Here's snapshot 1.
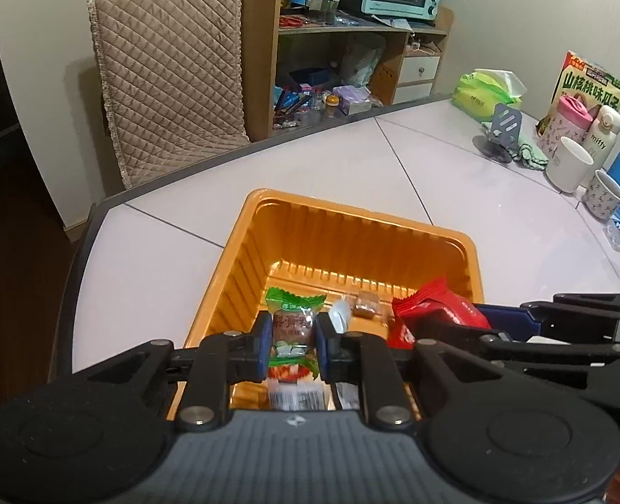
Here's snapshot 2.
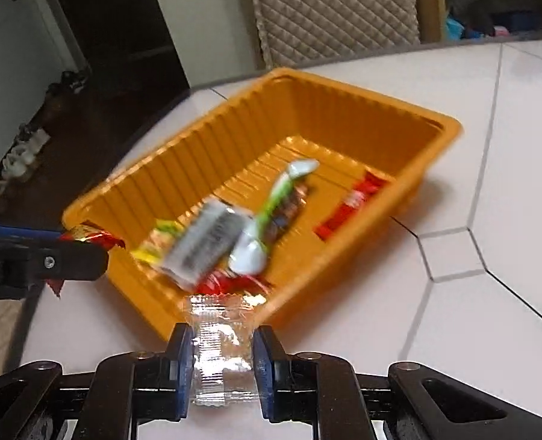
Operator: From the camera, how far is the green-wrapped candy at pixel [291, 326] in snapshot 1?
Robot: Close to 14.5 cm.
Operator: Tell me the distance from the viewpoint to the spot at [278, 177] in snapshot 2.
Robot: 43.0 cm, roughly.
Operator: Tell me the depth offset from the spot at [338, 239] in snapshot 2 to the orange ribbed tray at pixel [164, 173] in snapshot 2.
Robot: 12.6 cm farther.
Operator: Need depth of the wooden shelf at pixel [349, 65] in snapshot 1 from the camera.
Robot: Close to 122.0 cm.
